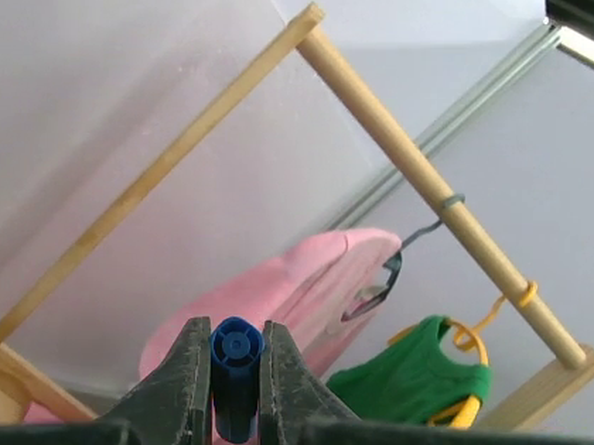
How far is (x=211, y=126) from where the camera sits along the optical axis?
0.521 metres

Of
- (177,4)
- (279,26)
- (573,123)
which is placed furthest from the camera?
(573,123)

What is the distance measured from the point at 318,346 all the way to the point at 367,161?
369 millimetres

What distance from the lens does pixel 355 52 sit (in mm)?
755

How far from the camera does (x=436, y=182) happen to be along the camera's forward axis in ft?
1.932

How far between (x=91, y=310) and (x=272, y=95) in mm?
387

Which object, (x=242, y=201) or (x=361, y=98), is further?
(x=242, y=201)

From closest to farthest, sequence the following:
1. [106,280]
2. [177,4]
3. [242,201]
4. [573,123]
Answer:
[177,4], [106,280], [242,201], [573,123]

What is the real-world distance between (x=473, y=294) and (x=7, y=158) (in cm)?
66.2

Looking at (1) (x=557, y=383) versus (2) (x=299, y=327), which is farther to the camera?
(1) (x=557, y=383)

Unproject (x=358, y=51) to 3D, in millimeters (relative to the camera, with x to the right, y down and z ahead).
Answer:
(78, -222, 756)

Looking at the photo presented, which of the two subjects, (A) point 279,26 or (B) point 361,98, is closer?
(B) point 361,98

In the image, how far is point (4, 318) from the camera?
1.702 ft

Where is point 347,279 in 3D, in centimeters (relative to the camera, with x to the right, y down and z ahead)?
(4.5, 5.3, 51.7)

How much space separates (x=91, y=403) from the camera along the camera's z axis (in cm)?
82.9

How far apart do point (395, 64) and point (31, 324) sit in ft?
2.031

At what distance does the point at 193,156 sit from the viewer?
696mm

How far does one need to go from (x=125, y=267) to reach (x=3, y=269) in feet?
0.548

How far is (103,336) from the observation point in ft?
2.667

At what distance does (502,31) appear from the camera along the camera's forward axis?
0.927 m

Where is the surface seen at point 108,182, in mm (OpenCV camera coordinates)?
(-224, -47, 646)

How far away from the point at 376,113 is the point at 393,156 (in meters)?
0.048

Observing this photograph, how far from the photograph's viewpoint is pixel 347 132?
33.77 inches
